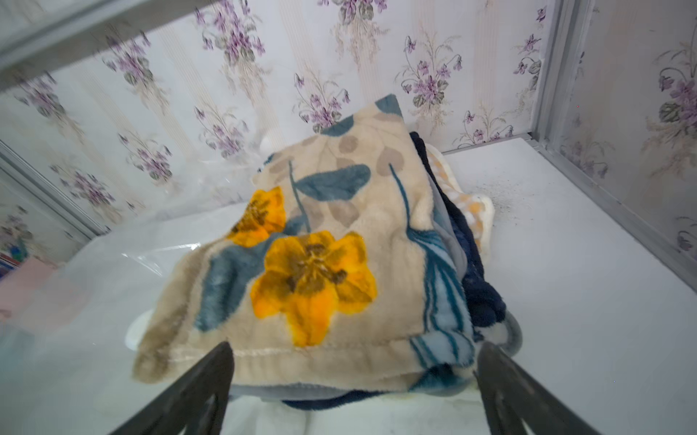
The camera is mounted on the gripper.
The additional distance from the camera to the spot at pixel 235,414, beyond the spot at pixel 453,287, is 3.3 inches.
The additional distance from the camera to the spot at pixel 94,222, beyond the spot at pixel 317,142, is 13.8 inches.
The additional distance from the camera to the spot at pixel 566,193, beyond the spot at pixel 591,260, is 2.9 inches.
